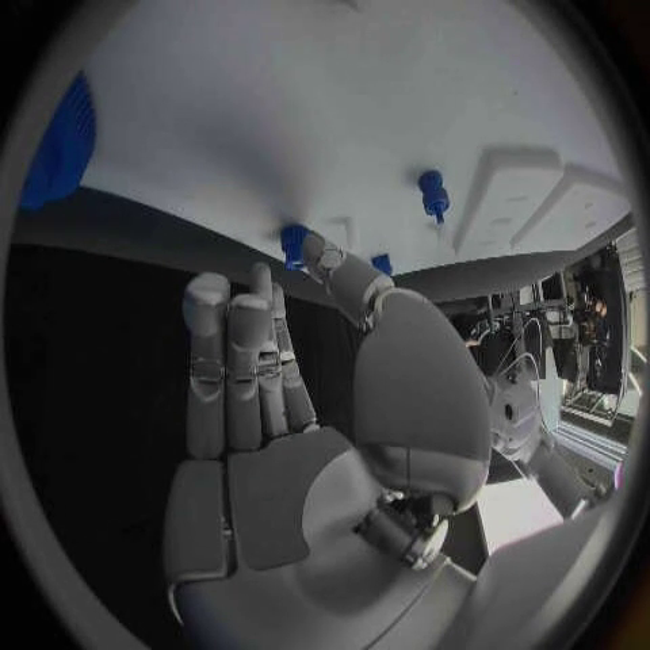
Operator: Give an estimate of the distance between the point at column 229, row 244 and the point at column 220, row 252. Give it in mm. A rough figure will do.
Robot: 18
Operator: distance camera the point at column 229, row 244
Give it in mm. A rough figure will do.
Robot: 134
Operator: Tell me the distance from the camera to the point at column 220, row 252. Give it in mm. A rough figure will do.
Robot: 144
